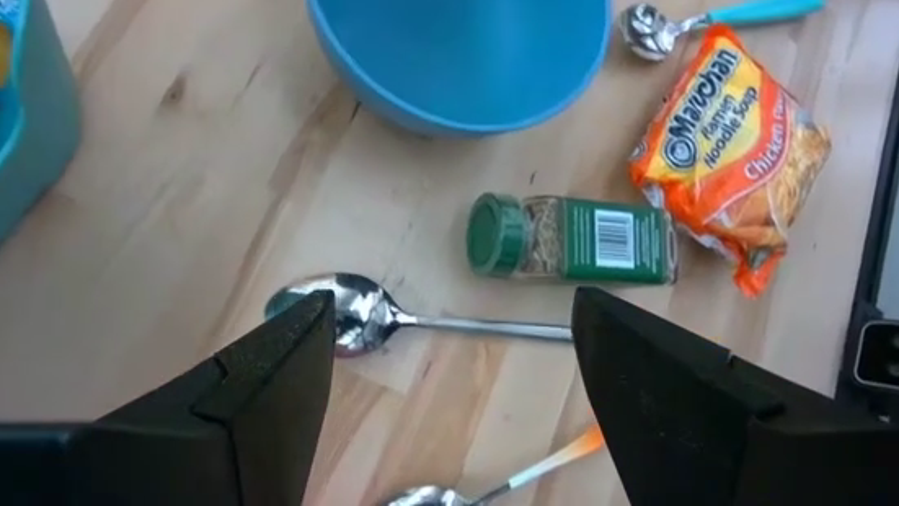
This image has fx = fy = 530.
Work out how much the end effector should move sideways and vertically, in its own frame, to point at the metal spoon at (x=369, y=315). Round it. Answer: left by 3 centimeters / down by 8 centimeters
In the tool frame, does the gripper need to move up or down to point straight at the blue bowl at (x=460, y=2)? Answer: up
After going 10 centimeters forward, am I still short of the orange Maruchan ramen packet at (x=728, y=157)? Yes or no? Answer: yes
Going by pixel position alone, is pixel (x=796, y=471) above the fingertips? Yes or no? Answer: no
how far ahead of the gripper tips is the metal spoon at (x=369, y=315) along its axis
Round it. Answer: 13 centimeters
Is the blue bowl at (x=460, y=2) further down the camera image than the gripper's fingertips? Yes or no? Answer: no
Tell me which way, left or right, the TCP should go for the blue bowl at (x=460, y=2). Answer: right
